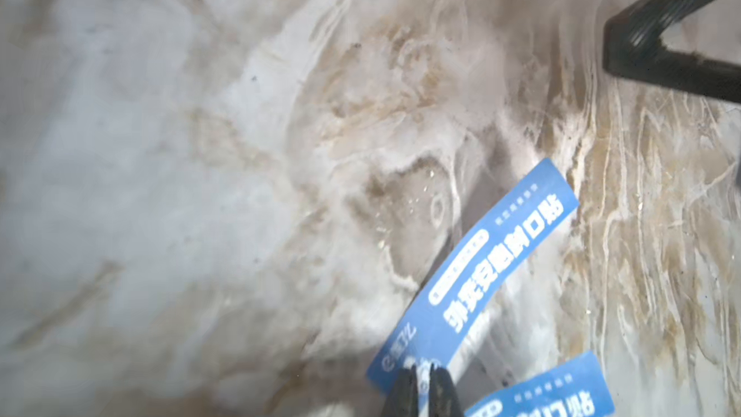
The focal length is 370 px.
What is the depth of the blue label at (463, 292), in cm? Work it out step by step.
Real size ≈ 7.7 cm
Edges: (383, 392), (559, 173)
Apparent size = √((559 - 383)² + (392 - 173)²) = 281 px
Depth = focal length · real size / apparent size = 370 · 7.7 / 281 = 10.1 cm
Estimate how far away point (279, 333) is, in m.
0.09
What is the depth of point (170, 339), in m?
0.07
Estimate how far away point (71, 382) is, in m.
0.07
